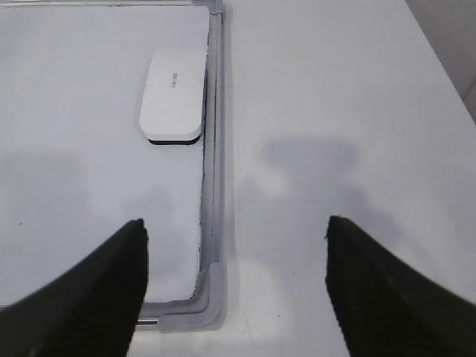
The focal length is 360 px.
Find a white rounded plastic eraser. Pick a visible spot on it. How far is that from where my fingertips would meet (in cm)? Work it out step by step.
Where the fingertips would meet: pixel (236, 241), depth ≈ 12.1 cm
White rounded plastic eraser: pixel (172, 98), depth ≈ 37.0 cm
Forward = object depth - fingertip depth = 37.0 - 12.1 = 24.9 cm
Right of the fingertips ≈ -6.6 cm
Down from the fingertips ≈ -9.3 cm
Total distance = √(forward² + right² + down²) = √(24.9² + (-6.6)² + (-9.3)²) = 27.4 cm
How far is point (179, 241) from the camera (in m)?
0.310
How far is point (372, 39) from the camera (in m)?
0.488
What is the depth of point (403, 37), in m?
0.492
